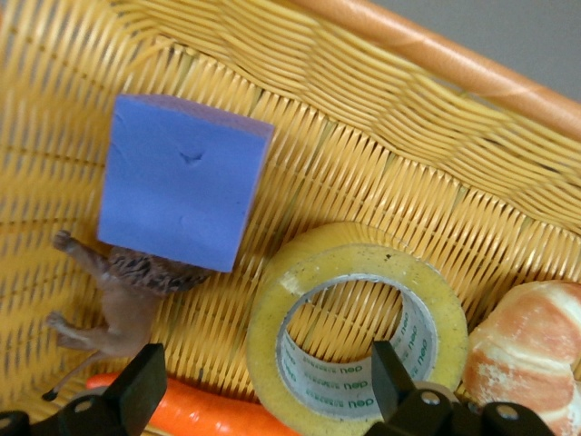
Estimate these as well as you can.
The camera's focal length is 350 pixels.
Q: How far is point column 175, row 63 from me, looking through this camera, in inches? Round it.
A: 7 inches
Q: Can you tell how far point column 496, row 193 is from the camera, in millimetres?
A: 191 millimetres
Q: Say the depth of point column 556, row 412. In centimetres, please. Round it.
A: 19 centimetres
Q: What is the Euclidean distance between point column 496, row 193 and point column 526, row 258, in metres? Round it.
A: 0.06 metres
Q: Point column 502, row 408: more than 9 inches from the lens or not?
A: no
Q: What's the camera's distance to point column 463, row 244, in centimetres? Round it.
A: 21 centimetres
